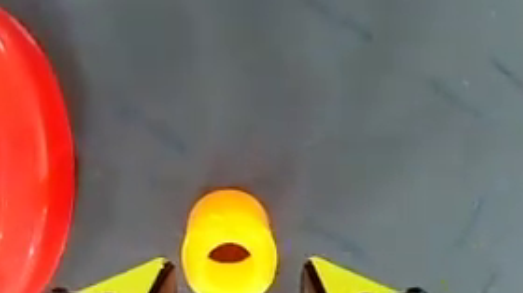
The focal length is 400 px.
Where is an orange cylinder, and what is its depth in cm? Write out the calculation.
Pixel: (228, 251)
Edges: (182, 248), (275, 248)
Span in the image = 275 − 182 = 93 px
Real span ≈ 2.9 cm
Distance from the camera = focal length × real span / span in the image = 400 × 2.9 / 93 = 12.5 cm
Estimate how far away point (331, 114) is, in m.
0.169
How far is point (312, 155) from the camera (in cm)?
16.7
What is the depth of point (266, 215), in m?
0.159
